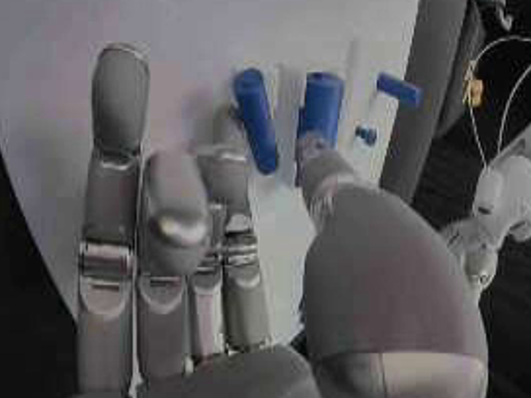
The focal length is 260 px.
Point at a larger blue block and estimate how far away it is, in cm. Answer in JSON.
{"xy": [321, 102], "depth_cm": 15.0}
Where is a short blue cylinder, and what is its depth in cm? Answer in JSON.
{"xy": [258, 116], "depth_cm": 13.4}
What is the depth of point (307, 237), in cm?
26.6
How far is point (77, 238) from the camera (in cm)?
10.6
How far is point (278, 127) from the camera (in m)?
0.173
